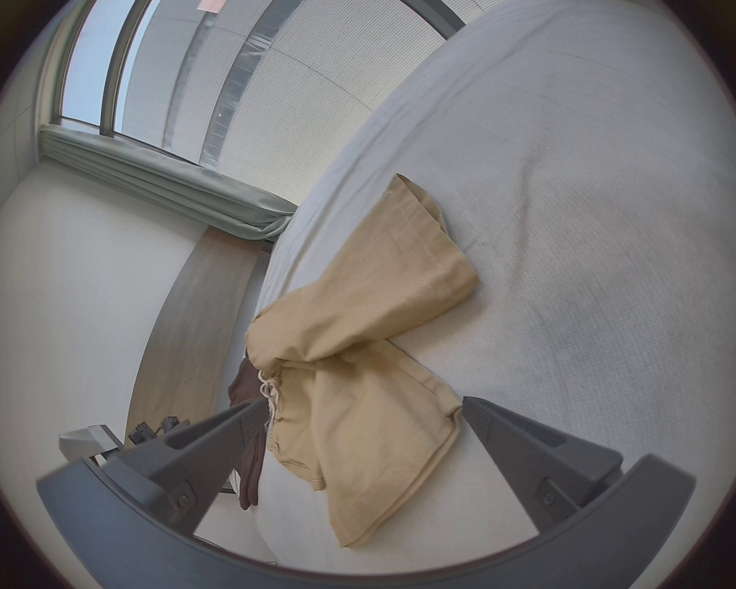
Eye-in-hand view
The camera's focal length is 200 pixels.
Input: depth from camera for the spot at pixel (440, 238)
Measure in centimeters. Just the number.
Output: 15.9
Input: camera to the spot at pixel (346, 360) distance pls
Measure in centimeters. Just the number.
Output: 20.8
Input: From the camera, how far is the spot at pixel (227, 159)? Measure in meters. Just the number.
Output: 0.930
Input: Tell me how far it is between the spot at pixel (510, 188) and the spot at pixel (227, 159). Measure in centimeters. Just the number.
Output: 142.1
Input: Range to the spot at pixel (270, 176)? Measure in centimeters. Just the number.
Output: 107.3
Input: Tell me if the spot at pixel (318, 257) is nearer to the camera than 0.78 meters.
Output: Yes
